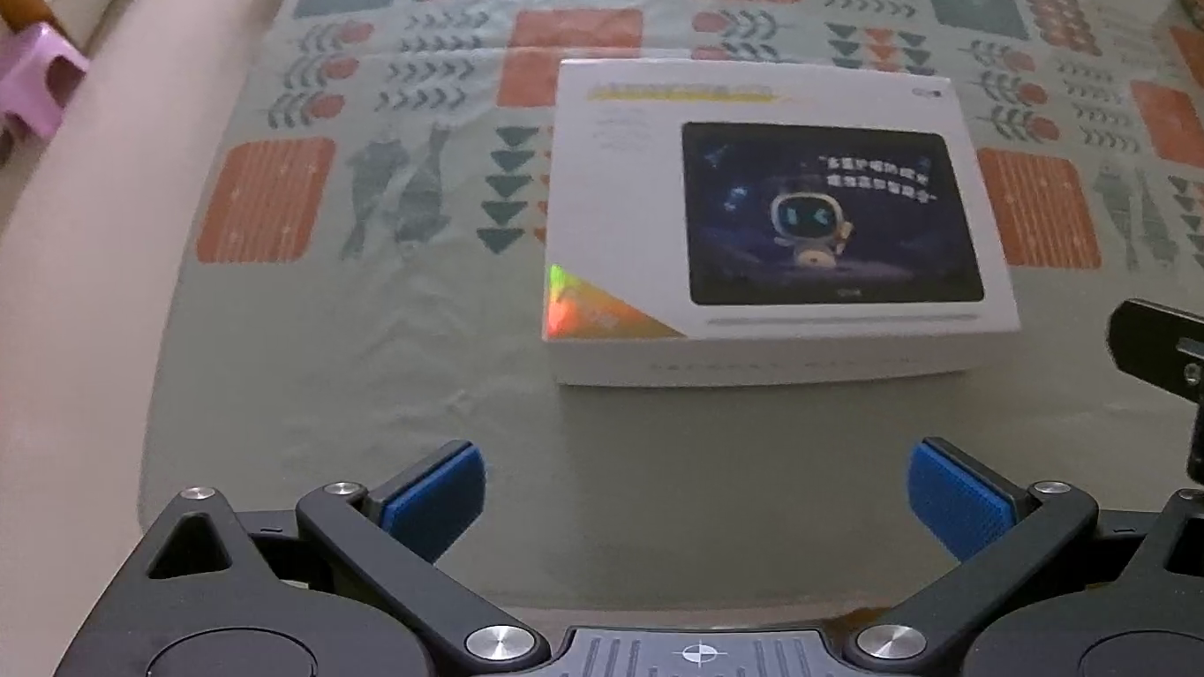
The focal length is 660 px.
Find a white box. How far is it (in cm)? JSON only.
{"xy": [752, 224], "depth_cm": 33.7}
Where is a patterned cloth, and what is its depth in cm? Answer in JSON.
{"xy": [355, 316], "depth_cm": 36.9}
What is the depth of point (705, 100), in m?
0.37
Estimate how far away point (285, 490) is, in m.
0.32
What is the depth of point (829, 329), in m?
0.32
